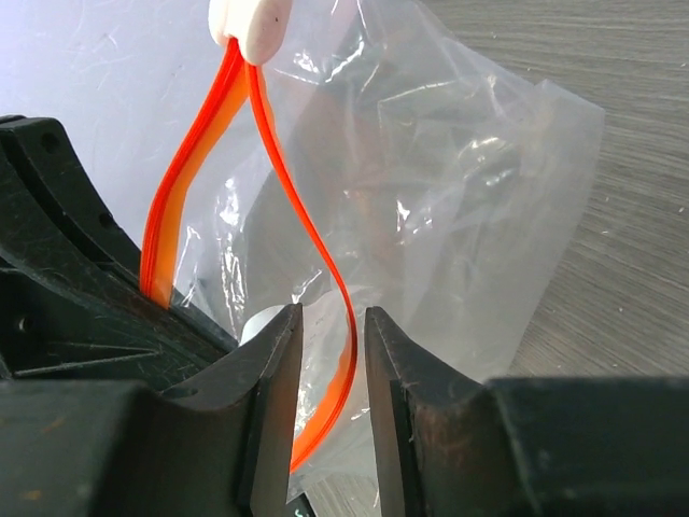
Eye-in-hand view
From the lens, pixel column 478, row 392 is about 4.0 centimeters away.
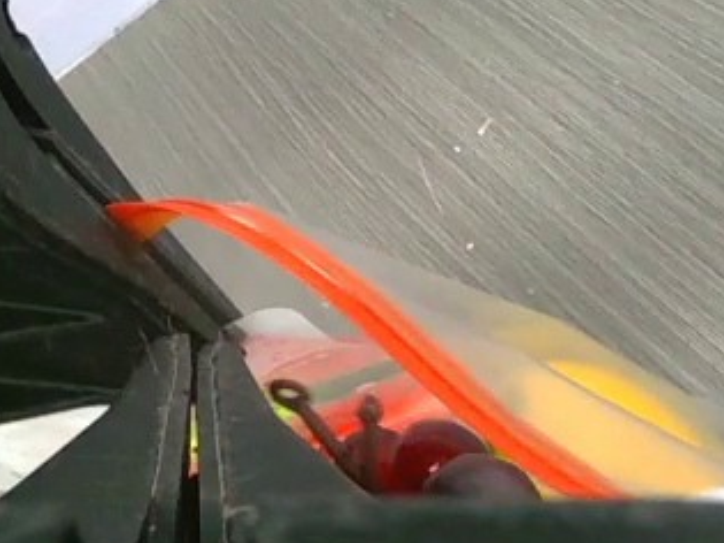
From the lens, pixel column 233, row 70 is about 53.7 centimeters away.
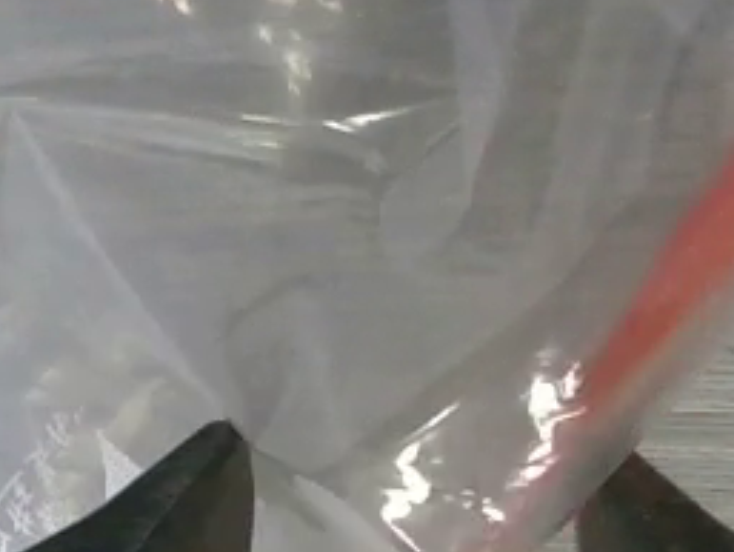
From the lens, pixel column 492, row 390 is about 16.5 centimeters away.
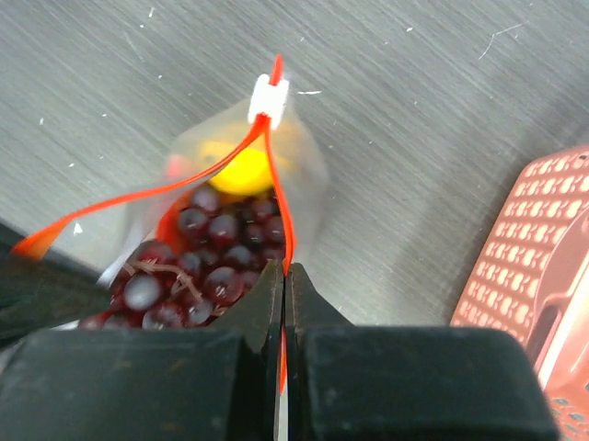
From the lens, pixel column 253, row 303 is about 9.6 centimeters away.
